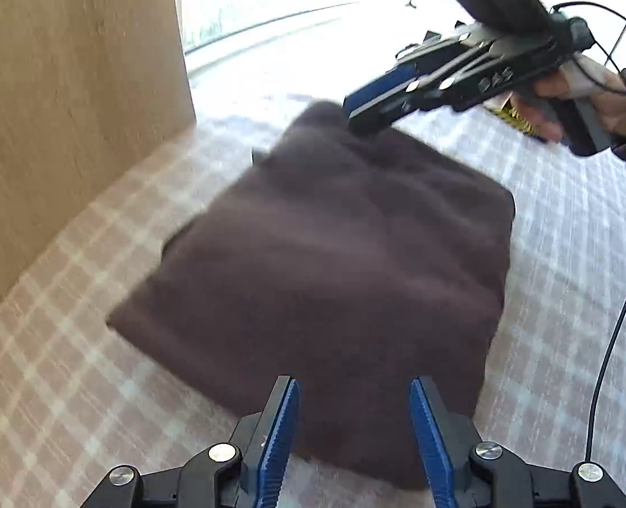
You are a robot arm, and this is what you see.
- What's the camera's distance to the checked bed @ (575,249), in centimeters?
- Roughly 30.1 cm.
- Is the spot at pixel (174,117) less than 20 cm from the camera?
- no
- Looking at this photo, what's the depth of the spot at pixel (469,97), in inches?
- 7.0 in from the camera.
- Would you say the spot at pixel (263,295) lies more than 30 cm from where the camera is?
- no
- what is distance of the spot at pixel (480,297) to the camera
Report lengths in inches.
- Maybe 8.6 in.
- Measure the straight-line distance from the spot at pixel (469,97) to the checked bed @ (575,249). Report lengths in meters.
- 0.242 m or so.
